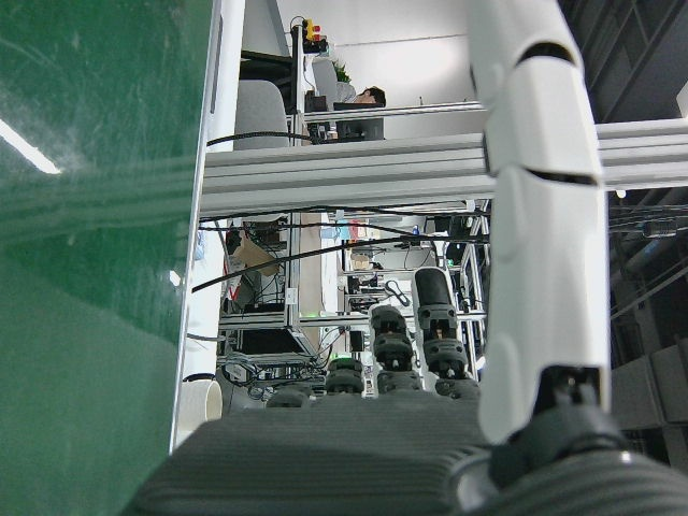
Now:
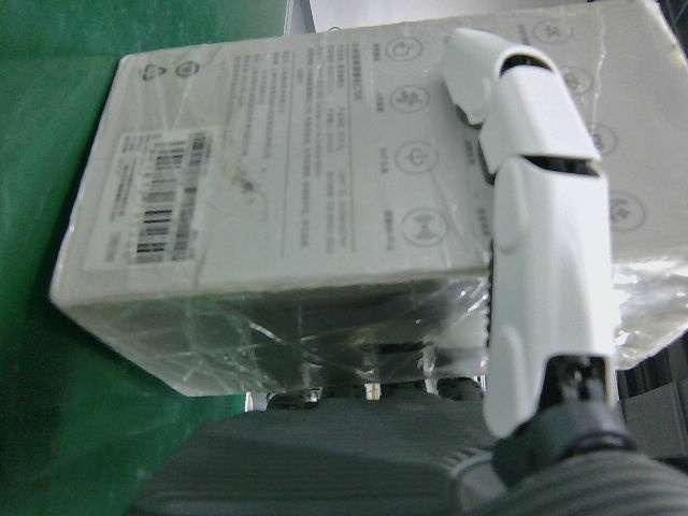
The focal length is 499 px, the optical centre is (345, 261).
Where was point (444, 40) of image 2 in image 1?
out of view
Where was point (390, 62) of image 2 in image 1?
out of view
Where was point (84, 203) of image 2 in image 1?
out of view
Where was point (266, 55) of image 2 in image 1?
out of view
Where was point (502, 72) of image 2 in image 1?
moved
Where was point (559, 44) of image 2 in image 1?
out of view
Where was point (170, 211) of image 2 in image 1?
out of view
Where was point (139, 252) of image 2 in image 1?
out of view
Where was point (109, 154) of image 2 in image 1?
out of view
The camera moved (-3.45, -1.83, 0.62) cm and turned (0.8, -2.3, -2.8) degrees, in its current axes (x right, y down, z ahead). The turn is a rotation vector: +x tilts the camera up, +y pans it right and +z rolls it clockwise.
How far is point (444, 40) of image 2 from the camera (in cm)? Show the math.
Same point in image 1: out of view, so can't triangulate
Depth by eye ~ 12.1 cm
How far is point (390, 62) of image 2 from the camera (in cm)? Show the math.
Same point in image 1: out of view, so can't triangulate
Depth by eye ~ 11.8 cm
